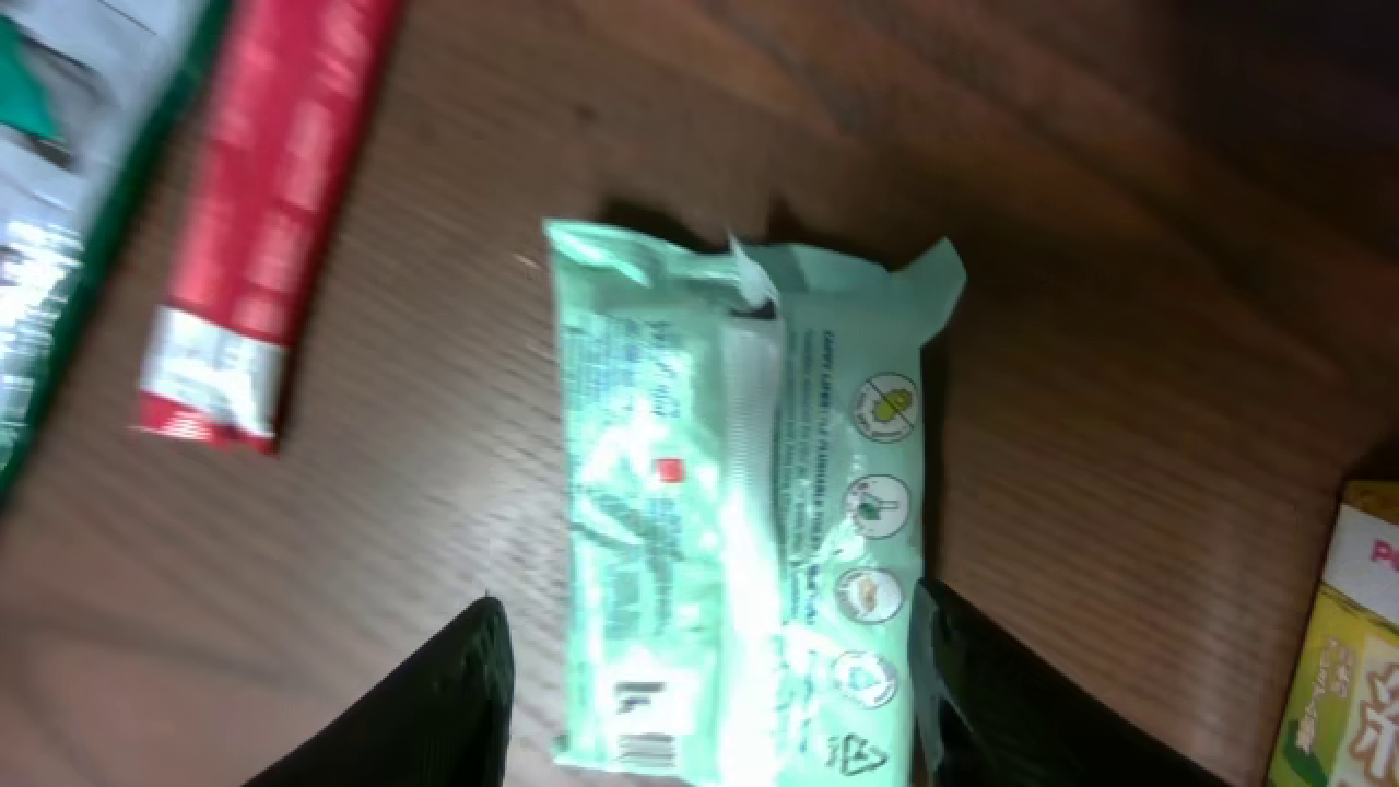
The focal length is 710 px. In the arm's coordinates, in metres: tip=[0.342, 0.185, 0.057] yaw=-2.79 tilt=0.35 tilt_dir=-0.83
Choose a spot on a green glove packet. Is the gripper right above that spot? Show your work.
Green glove packet: pixel (739, 350)
Going straight down, the gripper lands at: (726, 540)
Offset right in the picture ≈ 0.002 m
Offset up in the picture ≈ 0.039 m
Picture right, in the arm's axes = (cos(yaw), sin(yaw)) = (cos(-2.79), sin(-2.79)) = (-0.939, -0.344)
Picture up, in the arm's axes = (-sin(yaw), cos(yaw)) = (0.344, -0.939)
Move = offset right × picture right + offset up × picture up = 0.002 × (-0.939, -0.344) + 0.039 × (0.344, -0.939) = (0.012, -0.037) m
Goal = tip + move = (0.342, 0.185) + (0.012, -0.037) = (0.354, 0.148) m
Distance to move = √(0.012² + (-0.037)²) = 0.039 m
Lined up (within 0.02 m)? 0.039 ≥ 0.02, so no
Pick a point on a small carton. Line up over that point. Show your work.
Small carton: pixel (1338, 735)
Going straight down, the gripper lands at: (726, 540)
Offset right in the picture ≈ 0.116 m
Offset up in the picture ≈ -0.034 m
Picture right, in the arm's axes = (cos(yaw), sin(yaw)) = (cos(-2.79), sin(-2.79)) = (-0.939, -0.344)
Picture up, in the arm's axes = (-sin(yaw), cos(yaw)) = (0.344, -0.939)
Move = offset right × picture right + offset up × picture up = 0.116 × (-0.939, -0.344) + (-0.034) × (0.344, -0.939) = (-0.121, -0.008) m
Goal = tip + move = (0.342, 0.185) + (-0.121, -0.008) = (0.221, 0.177) m
Distance to move = √((-0.121)² + (-0.008)²) = 0.121 m
Lined up already (within 0.02 m)? 0.121 ≥ 0.02, so no
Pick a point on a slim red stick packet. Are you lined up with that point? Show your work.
Slim red stick packet: pixel (302, 53)
Going straight down, the gripper lands at: (726, 540)
Offset right in the picture ≈ -0.096 m
Offset up in the picture ≈ 0.102 m
Picture right, in the arm's axes = (cos(yaw), sin(yaw)) = (cos(-2.79), sin(-2.79)) = (-0.939, -0.344)
Picture up, in the arm's axes = (-sin(yaw), cos(yaw)) = (0.344, -0.939)
Move = offset right × picture right + offset up × picture up = -0.096 × (-0.939, -0.344) + 0.102 × (0.344, -0.939) = (0.125, -0.063) m
Goal = tip + move = (0.342, 0.185) + (0.125, -0.063) = (0.467, 0.122) m
Distance to move = √(0.125² + (-0.063)²) = 0.140 m
Lined up (within 0.02 m)? 0.140 ≥ 0.02, so no
